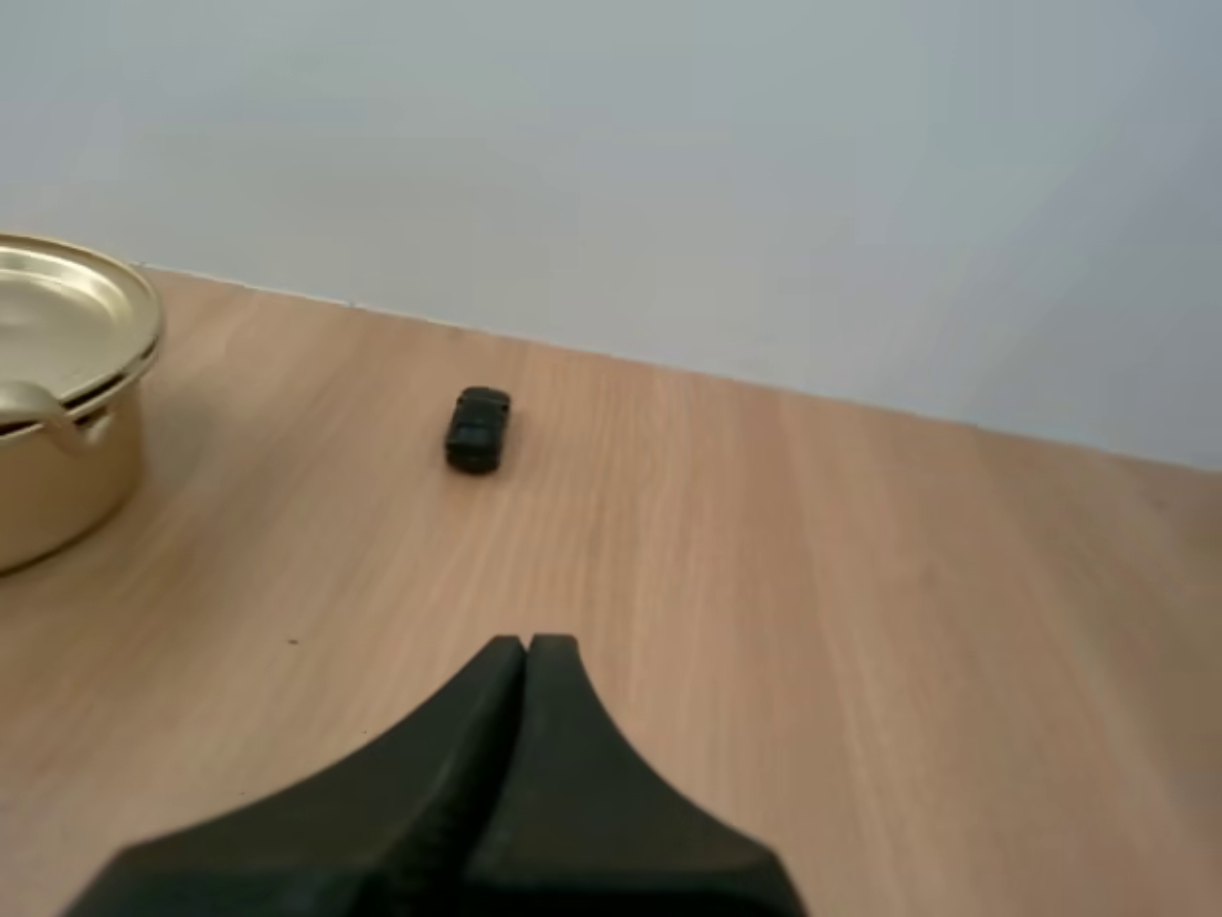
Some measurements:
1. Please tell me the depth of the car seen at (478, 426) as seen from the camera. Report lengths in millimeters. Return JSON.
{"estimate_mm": 363}
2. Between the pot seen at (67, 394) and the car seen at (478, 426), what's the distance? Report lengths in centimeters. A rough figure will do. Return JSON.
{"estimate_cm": 17}
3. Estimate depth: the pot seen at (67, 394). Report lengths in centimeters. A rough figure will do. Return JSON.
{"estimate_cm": 24}
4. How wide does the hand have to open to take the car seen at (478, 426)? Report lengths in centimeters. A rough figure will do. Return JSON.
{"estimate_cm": 3}
